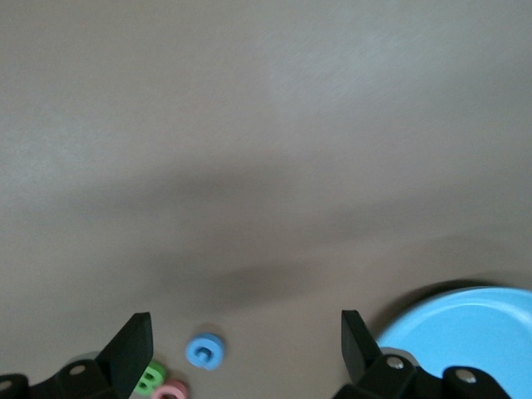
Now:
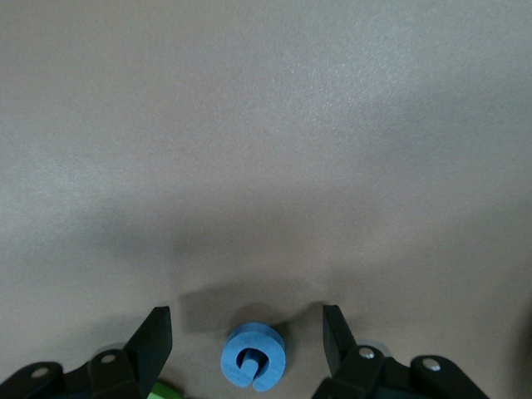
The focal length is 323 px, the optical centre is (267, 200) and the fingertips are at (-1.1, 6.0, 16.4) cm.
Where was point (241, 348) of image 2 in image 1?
[199, 347]
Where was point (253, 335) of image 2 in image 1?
[207, 341]
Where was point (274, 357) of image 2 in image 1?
[217, 353]
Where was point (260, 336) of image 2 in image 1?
[210, 342]
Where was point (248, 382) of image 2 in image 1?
[201, 364]
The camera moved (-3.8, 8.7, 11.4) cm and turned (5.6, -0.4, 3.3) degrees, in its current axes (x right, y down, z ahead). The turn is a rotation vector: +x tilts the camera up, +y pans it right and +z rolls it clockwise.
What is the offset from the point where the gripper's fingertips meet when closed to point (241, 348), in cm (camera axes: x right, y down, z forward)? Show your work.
Match in image 1: (199, 347)
Lens distortion: small
Without the rotation = (199, 347) rotated by (-5.6, 0.4, -3.3) degrees = (208, 391)
Parallax in y = 391 - 348 = 43 px
Pixels from centre = 391 - 200 = 191 px
Depth = (focal length * move down - pixels from centre * move ahead) / parallax = (323 * 8.7 - 191 * 11.4) / 43 = (2810.1 - 2177.4) / 43 = 632.7 / 43 = 14.7 cm
Right of the camera = (x - centre x) * depth / focal length = (241 - 267) * 14.7 / 323 = -1.2 cm
Down from the camera = (y - centre y) * depth / focal length = (348 - 200) * 14.7 / 323 = 6.7 cm
Offset = (right, down, depth) - fingertips = (-1.2, 6.7, 14.7) - (-1.1, 6.0, 16.4) = (-0.1, 0.7, -1.7) cm
Is that point where the fingertips would close? yes
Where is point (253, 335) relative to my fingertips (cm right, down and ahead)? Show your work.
Match in image 1: (207, 341)
Lens distortion: small
Without the rotation = (207, 341) rotated by (-5.6, 0.4, -3.3) degrees = (216, 384)
Parallax in y = 384 - 335 = 49 px
Pixels from centre = 384 - 200 = 184 px
Depth = (focal length * move down - pixels from centre * move ahead) / parallax = (323 * 8.7 - 184 * 11.4) / 49 = (2810.1 - 2097.6) / 49 = 712.5 / 49 = 14.5 cm
Right of the camera = (x - centre x) * depth / focal length = (253 - 267) * 14.5 / 323 = -0.6 cm
Down from the camera = (y - centre y) * depth / focal length = (335 - 200) * 14.5 / 323 = 6.1 cm
Offset = (right, down, depth) - fingertips = (-0.6, 6.1, 14.5) - (-1.1, 6.0, 16.4) = (0.5, 0.1, -1.9) cm
Is that point where the fingertips would close? yes
